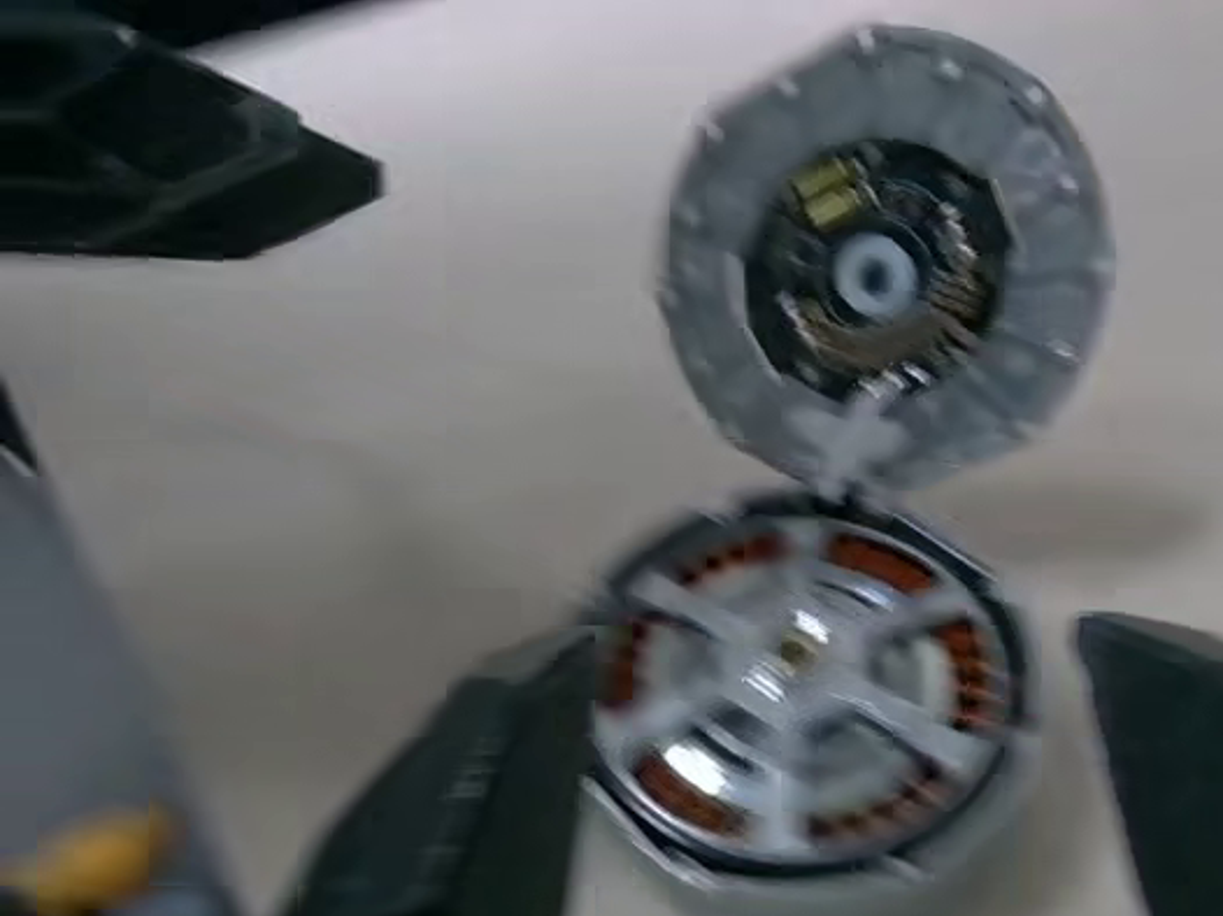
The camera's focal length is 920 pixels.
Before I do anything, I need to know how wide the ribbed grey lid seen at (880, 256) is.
About 90 millimeters.
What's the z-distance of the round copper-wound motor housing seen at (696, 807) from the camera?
Maybe 171 millimeters.
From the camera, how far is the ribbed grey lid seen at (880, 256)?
Maybe 187 millimeters.
